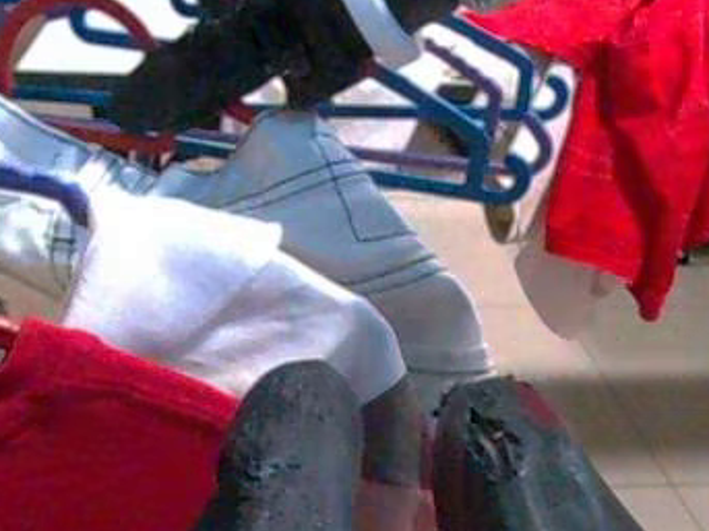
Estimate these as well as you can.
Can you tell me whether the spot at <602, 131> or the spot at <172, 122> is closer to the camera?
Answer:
The spot at <172, 122>
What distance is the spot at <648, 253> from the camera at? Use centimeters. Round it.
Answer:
75 centimeters
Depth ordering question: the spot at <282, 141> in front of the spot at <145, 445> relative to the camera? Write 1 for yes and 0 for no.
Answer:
0
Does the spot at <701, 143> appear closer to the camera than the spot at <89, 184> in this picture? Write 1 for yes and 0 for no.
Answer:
0
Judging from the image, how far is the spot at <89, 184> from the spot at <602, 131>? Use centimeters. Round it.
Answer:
54 centimeters
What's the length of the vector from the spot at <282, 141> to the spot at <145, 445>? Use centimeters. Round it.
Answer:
16 centimeters
